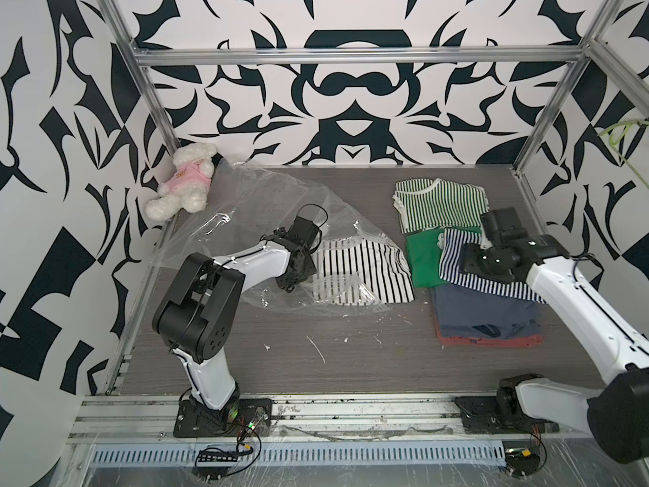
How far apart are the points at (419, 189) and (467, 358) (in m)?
0.507
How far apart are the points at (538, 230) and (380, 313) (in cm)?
58.4
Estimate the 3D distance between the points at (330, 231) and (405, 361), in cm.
39.4
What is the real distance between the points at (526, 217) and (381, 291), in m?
0.541
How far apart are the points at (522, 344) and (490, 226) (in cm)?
36.3
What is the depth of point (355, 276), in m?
0.846
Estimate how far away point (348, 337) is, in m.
0.865
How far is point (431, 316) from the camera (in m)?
0.892
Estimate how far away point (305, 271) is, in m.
0.872
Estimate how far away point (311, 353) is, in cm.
84.3
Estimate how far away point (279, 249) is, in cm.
66.4
